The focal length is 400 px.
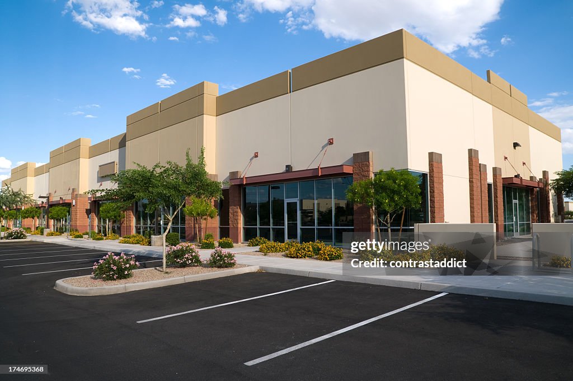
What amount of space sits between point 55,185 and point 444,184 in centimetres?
4791

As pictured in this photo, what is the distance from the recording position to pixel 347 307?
27.6 ft

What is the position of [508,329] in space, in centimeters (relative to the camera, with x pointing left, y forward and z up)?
(-365, 657, -228)

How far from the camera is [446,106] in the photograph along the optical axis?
20.3 metres

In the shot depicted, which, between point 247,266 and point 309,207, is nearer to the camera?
point 247,266

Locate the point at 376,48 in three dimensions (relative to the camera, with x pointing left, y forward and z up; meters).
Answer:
(-4.21, 18.62, 6.61)

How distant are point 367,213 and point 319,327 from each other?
11.3m

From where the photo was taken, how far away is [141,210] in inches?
1300

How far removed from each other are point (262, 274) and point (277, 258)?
12.2ft

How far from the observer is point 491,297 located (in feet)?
29.7

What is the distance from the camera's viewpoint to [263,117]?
77.3 ft

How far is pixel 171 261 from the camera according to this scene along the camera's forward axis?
1399 centimetres

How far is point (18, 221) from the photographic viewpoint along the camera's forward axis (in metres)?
64.5

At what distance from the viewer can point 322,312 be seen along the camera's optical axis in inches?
314

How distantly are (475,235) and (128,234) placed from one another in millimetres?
28593

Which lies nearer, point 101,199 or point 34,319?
point 34,319

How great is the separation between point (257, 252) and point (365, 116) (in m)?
8.32

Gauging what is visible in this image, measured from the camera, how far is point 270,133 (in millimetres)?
23078

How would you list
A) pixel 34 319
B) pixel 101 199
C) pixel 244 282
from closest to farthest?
pixel 34 319, pixel 244 282, pixel 101 199

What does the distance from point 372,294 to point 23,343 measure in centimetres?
707

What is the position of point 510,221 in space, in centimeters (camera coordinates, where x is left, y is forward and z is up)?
(-1516, 2709, -211)

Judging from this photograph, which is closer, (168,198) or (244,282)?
(244,282)

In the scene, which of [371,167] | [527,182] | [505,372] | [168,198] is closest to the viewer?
[505,372]
